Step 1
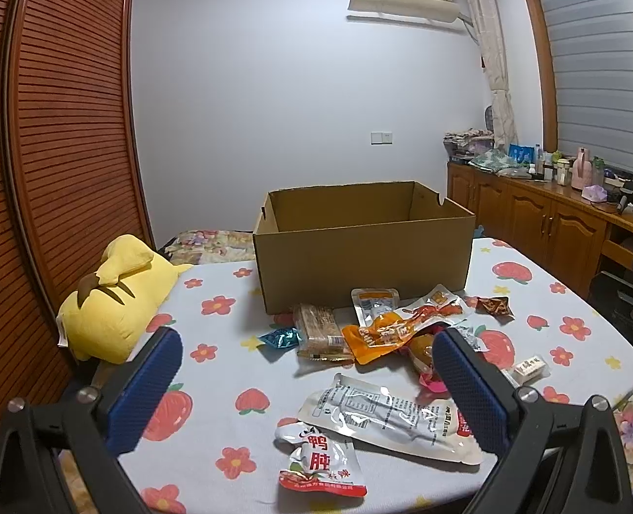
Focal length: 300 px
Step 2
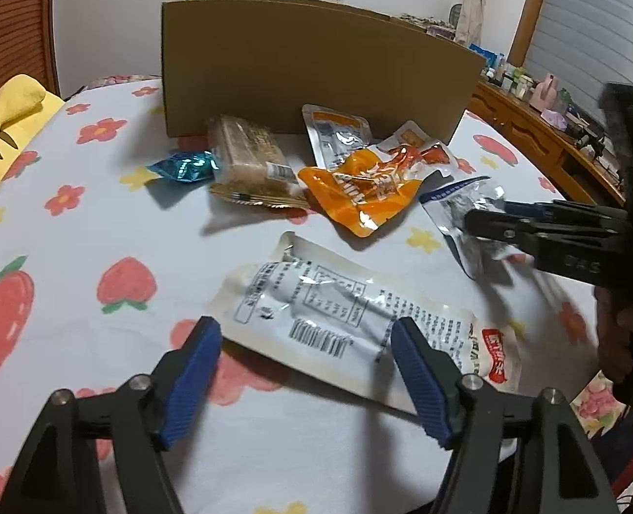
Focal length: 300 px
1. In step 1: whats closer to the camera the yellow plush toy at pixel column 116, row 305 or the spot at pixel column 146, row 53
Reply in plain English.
For the yellow plush toy at pixel column 116, row 305 versus the spot at pixel column 146, row 53, closer to the camera is the yellow plush toy at pixel column 116, row 305.
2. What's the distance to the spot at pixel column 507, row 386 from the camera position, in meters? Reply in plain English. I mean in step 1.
The camera is separated from the spot at pixel column 507, row 386 by 0.07 m.
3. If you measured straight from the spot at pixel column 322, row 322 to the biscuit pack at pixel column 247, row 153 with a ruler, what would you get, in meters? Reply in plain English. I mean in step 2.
The distance separating the spot at pixel column 322, row 322 and the biscuit pack at pixel column 247, row 153 is roughly 0.11 m.
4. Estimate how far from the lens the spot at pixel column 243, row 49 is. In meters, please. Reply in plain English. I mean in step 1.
The depth at the spot at pixel column 243, row 49 is 1.74 m.
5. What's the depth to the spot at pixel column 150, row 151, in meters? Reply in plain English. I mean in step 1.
The range from the camera to the spot at pixel column 150, row 151 is 1.96 m.
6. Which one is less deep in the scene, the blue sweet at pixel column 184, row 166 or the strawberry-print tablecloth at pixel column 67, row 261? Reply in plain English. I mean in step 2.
Comparing the blue sweet at pixel column 184, row 166 with the strawberry-print tablecloth at pixel column 67, row 261, the nearer to the camera is the strawberry-print tablecloth.
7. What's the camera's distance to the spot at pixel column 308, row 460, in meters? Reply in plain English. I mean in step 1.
Measured from the camera, the spot at pixel column 308, row 460 is 0.20 m away.
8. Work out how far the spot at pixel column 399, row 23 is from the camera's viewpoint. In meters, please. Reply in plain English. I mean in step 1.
Relative to the camera, the spot at pixel column 399, row 23 sits at a depth of 1.75 m.
